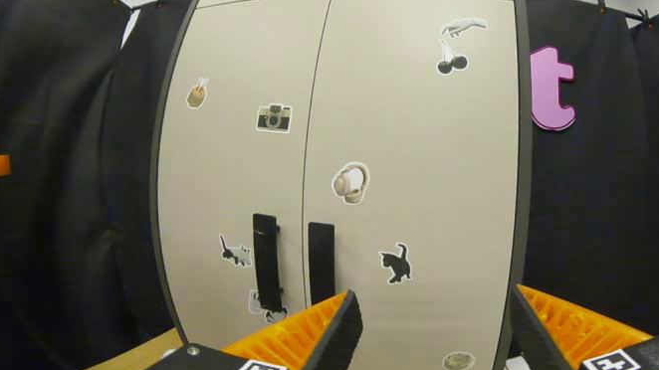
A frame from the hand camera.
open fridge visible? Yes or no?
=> no
Point to the beige shoe cabinet, then give the depth in cm.
=> (345, 194), 37.6 centimetres
What is the distance between the camera and pixel (329, 134) (cm)?
=> 38.1
With pixel (381, 77) as zero, what's the depth of pixel (560, 186) (cm)?
=> 33.2
